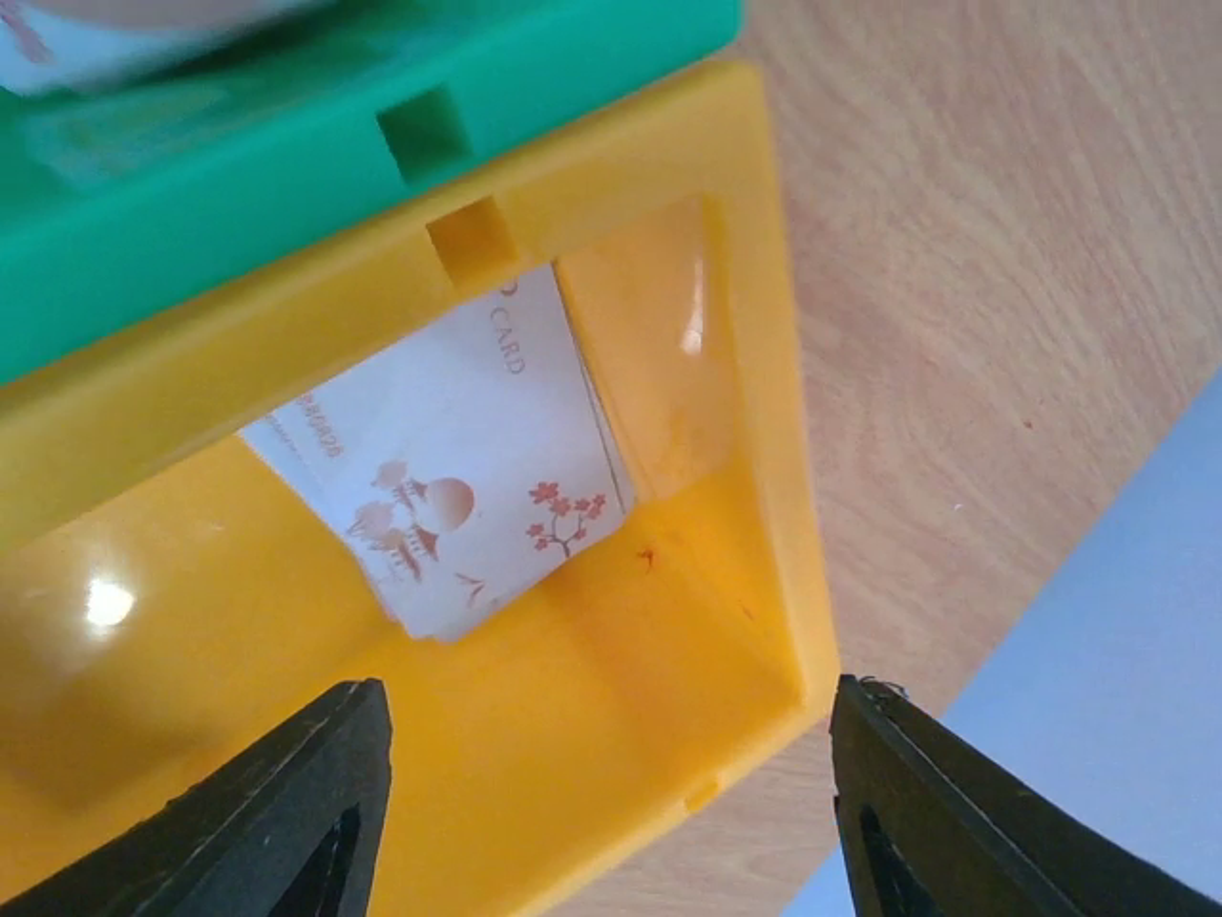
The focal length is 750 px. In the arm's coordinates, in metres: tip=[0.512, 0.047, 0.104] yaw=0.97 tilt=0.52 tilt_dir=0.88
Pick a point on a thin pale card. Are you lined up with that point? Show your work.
Thin pale card: pixel (461, 459)
Spot straight below the gripper: (441, 485)
Offset right in the image ≈ 0.004 m
Offset up in the image ≈ 0.004 m
Image right, in the arm's axes = (cos(yaw), sin(yaw)) = (cos(0.97), sin(0.97)) = (0.565, 0.825)
Image up, in the arm's axes = (-sin(yaw), cos(yaw)) = (-0.825, 0.565)
Move = offset right × image right + offset up × image up = 0.004 × (0.565, 0.825) + 0.004 × (-0.825, 0.565) = (-0.001, 0.006) m
Target = tip + move = (0.512, 0.047) + (-0.001, 0.006) = (0.511, 0.053) m
Distance to move = √((-0.001)² + 0.006²) = 0.006 m
Lined up (within 0.02 m)? 0.006 < 0.02, so yes
